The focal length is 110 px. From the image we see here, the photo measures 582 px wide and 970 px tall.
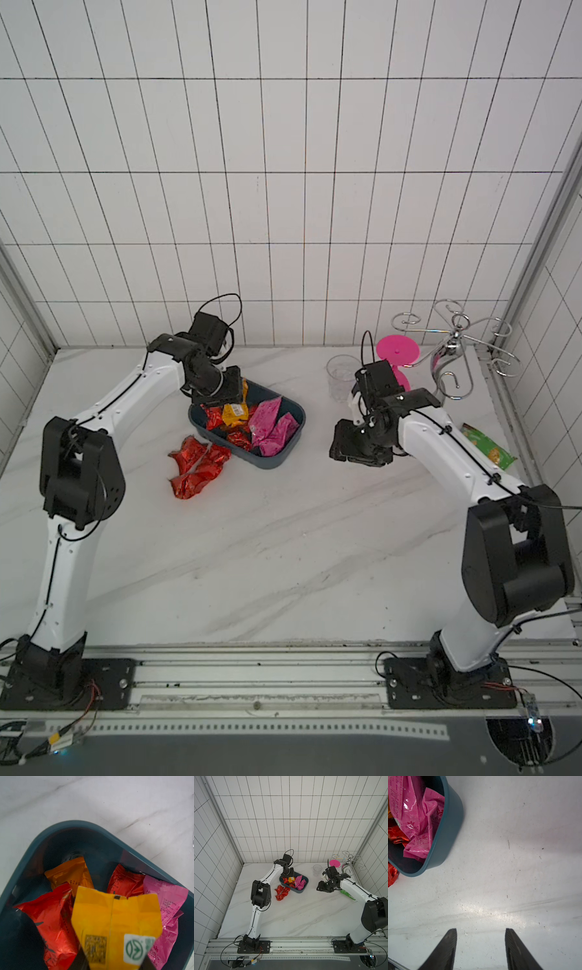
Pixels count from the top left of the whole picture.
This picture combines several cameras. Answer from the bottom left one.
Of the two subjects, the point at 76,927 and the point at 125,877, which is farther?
the point at 125,877

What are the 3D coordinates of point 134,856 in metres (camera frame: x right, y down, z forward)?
(0.040, -0.017, 0.111)

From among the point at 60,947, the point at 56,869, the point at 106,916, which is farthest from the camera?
the point at 56,869

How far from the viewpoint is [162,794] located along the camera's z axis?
18.2 cm

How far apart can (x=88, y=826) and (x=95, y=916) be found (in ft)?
0.229

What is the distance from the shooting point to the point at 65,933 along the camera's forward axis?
0.325ft

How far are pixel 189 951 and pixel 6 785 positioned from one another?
0.318 metres

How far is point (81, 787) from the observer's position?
0.155m

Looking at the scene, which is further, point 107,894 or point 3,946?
point 3,946

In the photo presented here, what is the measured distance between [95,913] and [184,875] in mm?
235

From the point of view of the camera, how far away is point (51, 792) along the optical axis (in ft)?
0.489

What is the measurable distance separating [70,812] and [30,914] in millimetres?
128

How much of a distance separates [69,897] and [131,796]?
6.82 inches

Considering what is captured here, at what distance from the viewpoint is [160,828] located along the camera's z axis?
189mm

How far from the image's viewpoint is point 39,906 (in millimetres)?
104

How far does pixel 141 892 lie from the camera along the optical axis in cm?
14.5

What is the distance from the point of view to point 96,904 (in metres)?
0.073

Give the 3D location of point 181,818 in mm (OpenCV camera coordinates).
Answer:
(165, -99, 197)

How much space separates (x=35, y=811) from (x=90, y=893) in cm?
13.5

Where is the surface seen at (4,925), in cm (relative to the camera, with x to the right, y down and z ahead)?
(-8.5, 4.6, 10.8)

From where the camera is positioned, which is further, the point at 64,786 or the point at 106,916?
the point at 64,786

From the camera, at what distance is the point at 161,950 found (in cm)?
15.4

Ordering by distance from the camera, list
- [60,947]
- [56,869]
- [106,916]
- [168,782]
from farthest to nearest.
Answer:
[168,782]
[56,869]
[60,947]
[106,916]
